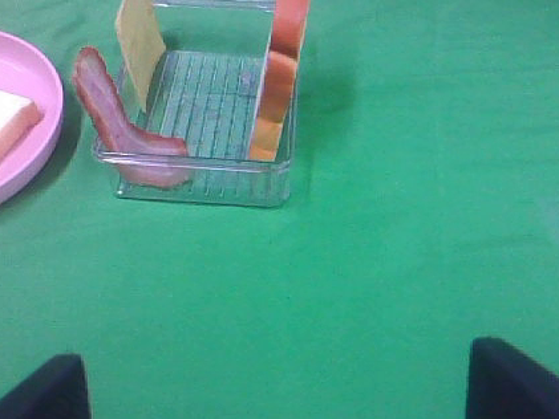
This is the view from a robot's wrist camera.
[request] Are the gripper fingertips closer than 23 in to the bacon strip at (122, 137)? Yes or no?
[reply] Yes.
